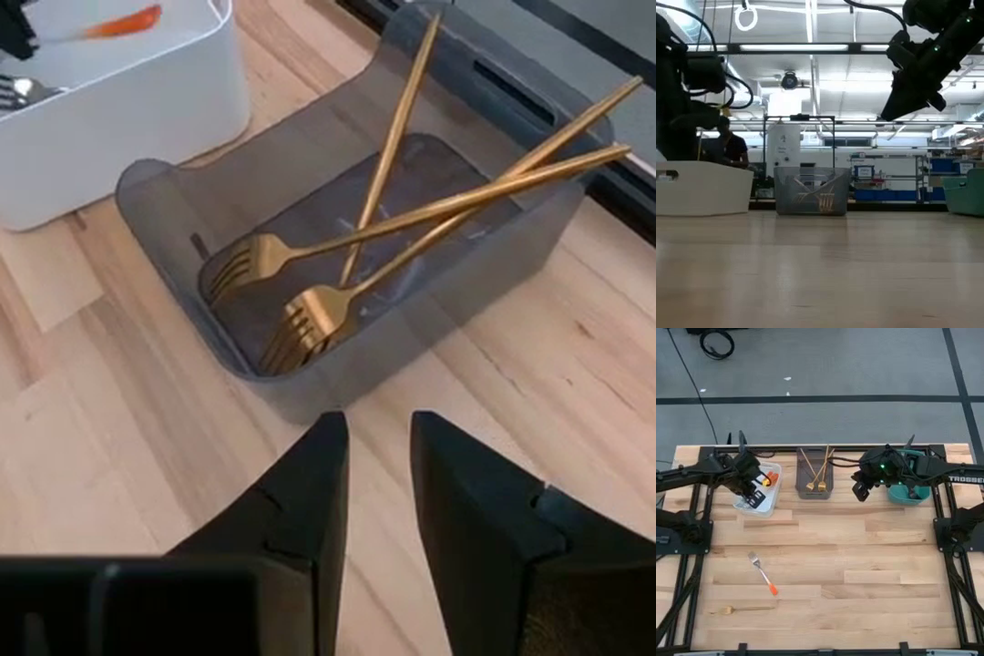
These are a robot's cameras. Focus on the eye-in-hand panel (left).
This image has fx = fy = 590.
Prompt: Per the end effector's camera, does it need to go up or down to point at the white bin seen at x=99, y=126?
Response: up

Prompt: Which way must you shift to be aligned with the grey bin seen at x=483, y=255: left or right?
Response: right

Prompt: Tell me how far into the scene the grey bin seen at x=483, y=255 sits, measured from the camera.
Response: roughly 24.7cm

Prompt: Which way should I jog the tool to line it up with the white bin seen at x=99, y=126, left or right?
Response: left

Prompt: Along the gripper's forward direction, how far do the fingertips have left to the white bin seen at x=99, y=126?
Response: roughly 25.3cm

